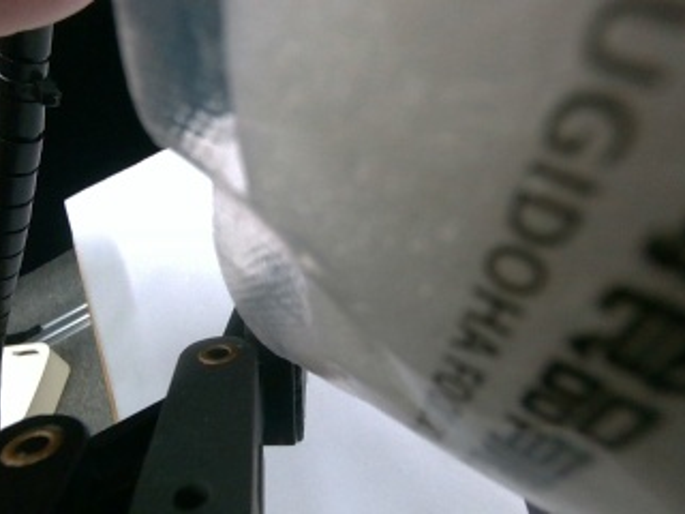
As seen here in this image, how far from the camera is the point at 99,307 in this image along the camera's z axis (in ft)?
0.940

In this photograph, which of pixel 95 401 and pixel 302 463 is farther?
pixel 95 401

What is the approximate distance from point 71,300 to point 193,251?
46.59 inches

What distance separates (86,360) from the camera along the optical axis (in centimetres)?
114.5

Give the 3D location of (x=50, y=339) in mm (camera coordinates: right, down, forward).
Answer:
(-770, 217, 1200)

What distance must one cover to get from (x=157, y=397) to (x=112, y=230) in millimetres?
149

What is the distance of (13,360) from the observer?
1074 millimetres

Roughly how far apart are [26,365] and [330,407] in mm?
1132

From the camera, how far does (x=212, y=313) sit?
263mm

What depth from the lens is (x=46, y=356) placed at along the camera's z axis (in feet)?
3.523

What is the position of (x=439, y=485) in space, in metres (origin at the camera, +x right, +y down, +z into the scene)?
(0.038, 0.090, 0.184)

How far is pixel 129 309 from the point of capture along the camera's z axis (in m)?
0.280

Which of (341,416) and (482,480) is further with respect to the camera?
(341,416)

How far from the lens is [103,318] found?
280 millimetres

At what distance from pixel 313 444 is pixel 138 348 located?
0.120 meters

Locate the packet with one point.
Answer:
[519, 215]

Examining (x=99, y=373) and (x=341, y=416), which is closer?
(x=341, y=416)

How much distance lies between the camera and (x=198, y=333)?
0.256 m
